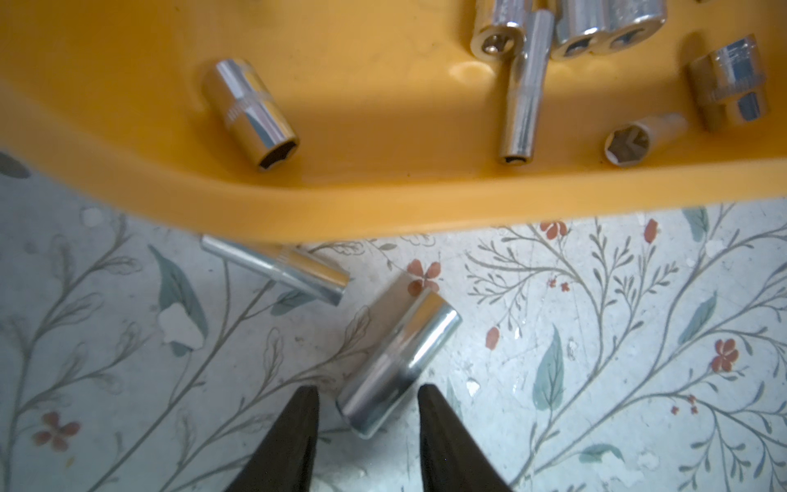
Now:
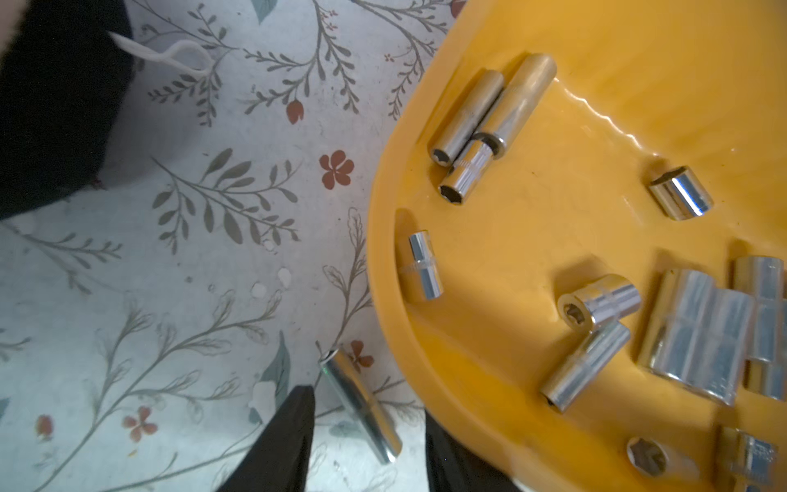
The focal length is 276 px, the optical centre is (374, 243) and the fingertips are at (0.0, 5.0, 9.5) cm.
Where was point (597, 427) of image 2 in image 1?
[569, 152]
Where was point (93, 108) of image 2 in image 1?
out of view
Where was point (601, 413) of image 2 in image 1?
[564, 134]
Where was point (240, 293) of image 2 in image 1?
[71, 233]
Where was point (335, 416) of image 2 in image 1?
[269, 293]
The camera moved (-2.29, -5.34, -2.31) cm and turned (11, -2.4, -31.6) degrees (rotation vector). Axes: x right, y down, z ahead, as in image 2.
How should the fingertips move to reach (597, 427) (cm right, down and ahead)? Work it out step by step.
In image 1: (569, 152)
Lens distortion: small, but non-square pixels can throw off triangulation
Estimated depth ≈ 12.2 cm
Right of the camera ≈ 10.0 cm
Down from the camera ≈ 7.6 cm
From the fingertips = (right, down, depth) − fingertips = (10.0, 7.6, 12.2) − (0.0, 5.0, 9.5) = (10.0, 2.6, 2.7) cm
If I closed now, would that point be between the fingertips? no
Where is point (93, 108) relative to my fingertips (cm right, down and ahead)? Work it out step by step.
In image 1: out of view, so can't triangulate
Estimated depth ≈ 8.9 cm
Right of the camera ≈ -9.1 cm
Down from the camera ≈ -4.1 cm
From the fingertips = (right, down, depth) − fingertips = (-9.1, -4.1, 8.9) − (0.0, 5.0, 9.5) = (-9.1, -9.1, -0.6) cm
If I closed now, would that point be between the fingertips? no
